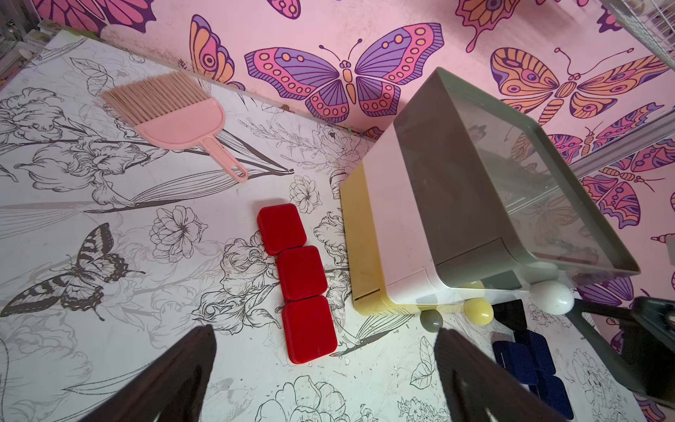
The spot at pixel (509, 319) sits 40cm from the camera.
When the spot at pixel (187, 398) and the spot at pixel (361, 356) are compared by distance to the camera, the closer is the spot at pixel (187, 398).
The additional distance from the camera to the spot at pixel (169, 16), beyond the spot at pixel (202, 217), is 6cm.
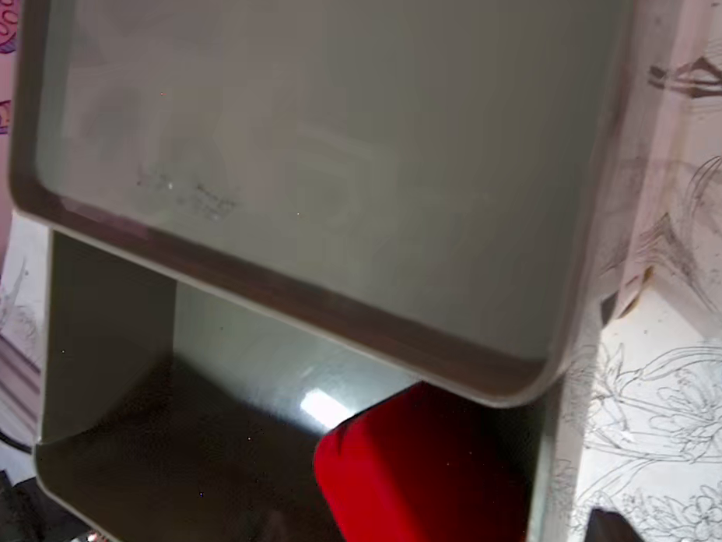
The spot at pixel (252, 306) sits 14cm from the camera.
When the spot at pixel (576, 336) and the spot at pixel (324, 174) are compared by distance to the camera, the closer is the spot at pixel (576, 336).
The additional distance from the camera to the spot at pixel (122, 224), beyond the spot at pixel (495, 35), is 7cm.
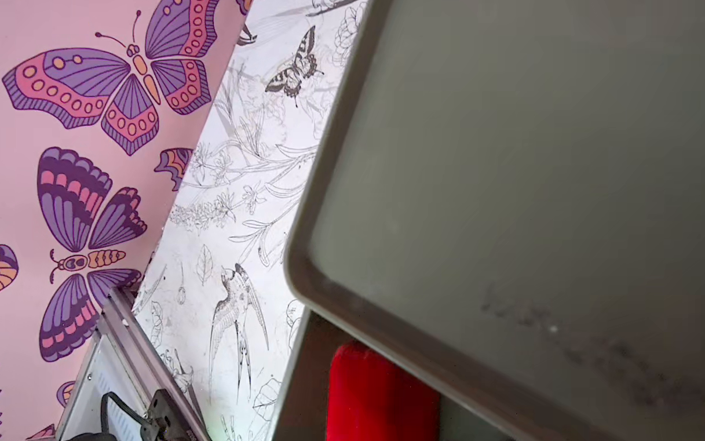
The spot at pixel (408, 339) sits 10cm from the camera.
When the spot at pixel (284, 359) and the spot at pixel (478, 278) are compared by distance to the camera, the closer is the spot at pixel (478, 278).
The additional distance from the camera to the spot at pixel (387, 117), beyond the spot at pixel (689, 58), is 4cm.
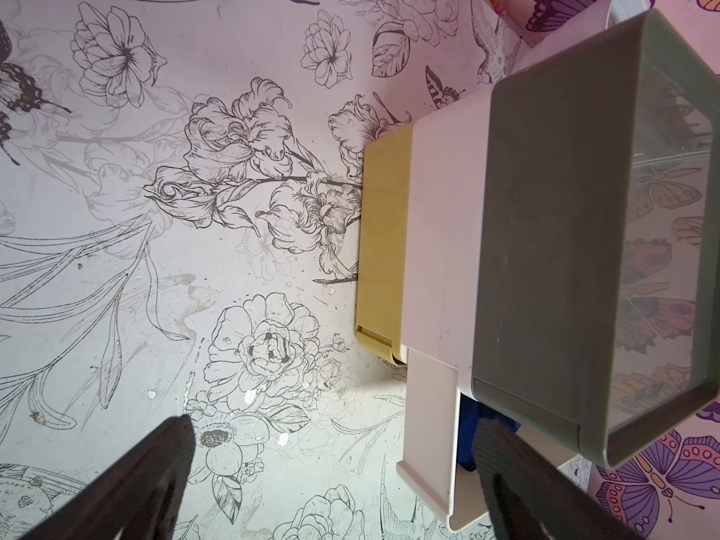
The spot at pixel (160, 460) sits 7cm from the camera.
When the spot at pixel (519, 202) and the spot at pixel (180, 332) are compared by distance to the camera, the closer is the spot at pixel (519, 202).
